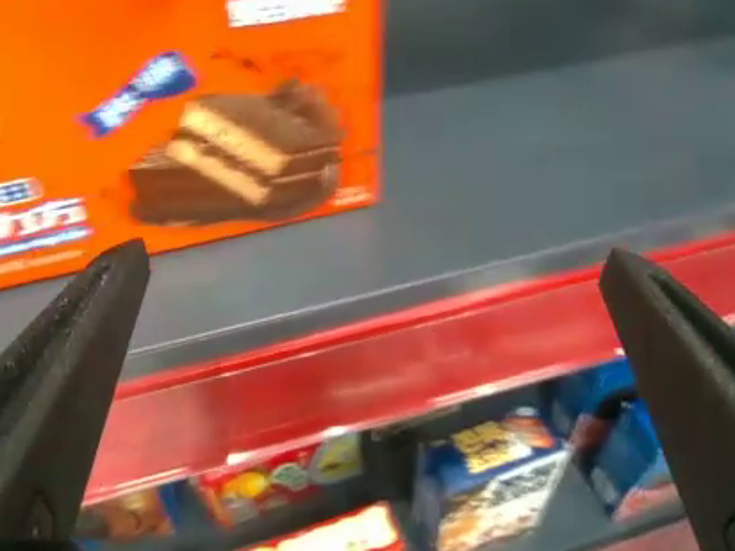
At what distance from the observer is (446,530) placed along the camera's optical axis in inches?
18.81

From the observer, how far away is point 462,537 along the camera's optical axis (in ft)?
1.642

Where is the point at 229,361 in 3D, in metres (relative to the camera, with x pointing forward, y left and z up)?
(0.194, 0.047, -0.029)

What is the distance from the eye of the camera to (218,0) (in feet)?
0.592

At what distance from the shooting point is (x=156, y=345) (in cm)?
19.0

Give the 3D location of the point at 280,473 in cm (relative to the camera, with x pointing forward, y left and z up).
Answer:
(54.2, 8.2, -18.8)

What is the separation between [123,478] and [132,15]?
15.4cm

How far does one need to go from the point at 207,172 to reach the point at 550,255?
12.8 cm

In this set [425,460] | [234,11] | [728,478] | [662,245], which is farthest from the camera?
[425,460]

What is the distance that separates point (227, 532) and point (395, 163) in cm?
44.1

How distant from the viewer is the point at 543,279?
22.1 centimetres

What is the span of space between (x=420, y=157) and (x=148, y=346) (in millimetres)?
148

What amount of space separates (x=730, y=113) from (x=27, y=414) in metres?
0.325

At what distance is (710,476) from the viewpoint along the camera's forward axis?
3.60 inches

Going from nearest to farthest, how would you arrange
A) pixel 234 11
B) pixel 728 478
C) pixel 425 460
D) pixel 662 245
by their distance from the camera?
pixel 728 478, pixel 234 11, pixel 662 245, pixel 425 460

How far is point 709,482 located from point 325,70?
16.6cm

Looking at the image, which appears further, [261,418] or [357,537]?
[357,537]

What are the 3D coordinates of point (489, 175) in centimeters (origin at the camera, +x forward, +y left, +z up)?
(26.0, -5.3, 4.3)

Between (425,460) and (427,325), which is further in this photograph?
(425,460)

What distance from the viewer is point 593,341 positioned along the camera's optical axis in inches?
9.19

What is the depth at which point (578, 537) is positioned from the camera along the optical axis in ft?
1.852

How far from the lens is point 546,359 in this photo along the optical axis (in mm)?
227

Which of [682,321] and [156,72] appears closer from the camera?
[682,321]
